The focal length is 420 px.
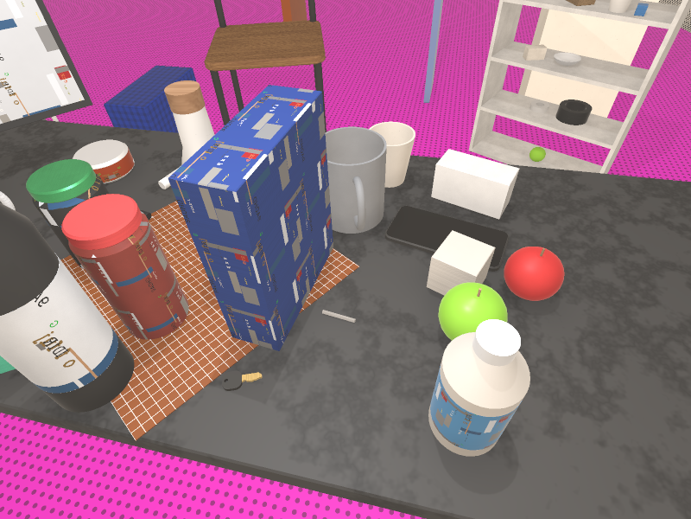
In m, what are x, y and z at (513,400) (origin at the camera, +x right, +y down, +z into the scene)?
(0.120, 0.100, 0.296)

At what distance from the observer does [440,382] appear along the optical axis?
33.0 cm

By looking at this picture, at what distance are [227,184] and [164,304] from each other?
195 millimetres

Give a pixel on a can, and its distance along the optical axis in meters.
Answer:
(107,159), 0.652 meters

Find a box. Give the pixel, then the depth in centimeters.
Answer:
(262, 211), 33.4 centimeters

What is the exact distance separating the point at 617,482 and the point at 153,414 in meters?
0.414

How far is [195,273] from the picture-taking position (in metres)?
0.523

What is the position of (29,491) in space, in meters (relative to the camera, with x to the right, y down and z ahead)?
(-0.718, 0.527, 0.945)

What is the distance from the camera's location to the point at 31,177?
1.519 feet

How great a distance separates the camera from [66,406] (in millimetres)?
392

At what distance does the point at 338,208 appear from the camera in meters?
0.539

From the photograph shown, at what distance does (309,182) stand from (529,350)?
28.7 centimetres

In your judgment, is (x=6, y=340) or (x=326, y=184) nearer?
(x=6, y=340)

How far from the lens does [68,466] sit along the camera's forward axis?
0.980 m

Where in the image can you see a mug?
(354,176)

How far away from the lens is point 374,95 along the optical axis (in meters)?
2.285

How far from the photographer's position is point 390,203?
0.609 meters

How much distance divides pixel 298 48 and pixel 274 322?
1422 mm

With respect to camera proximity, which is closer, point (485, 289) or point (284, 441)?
point (284, 441)

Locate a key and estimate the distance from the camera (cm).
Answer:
[237,380], 41.6 cm

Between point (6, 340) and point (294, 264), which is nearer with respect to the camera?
point (6, 340)
